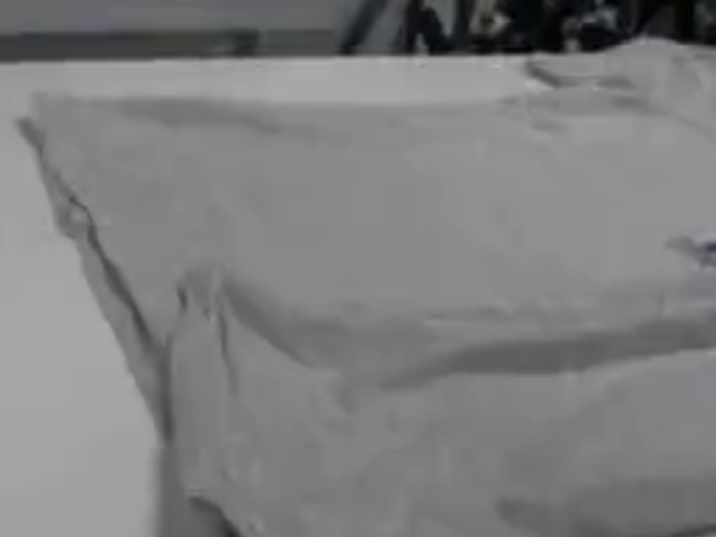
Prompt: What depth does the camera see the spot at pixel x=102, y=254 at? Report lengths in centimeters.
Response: 36.9 centimetres.

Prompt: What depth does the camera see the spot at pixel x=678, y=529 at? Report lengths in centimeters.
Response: 27.6 centimetres.

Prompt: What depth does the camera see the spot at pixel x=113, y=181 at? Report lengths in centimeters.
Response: 42.6 centimetres.

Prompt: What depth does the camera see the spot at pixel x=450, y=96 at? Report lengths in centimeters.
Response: 60.0 centimetres.

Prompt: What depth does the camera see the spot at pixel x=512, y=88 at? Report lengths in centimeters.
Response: 62.8 centimetres.

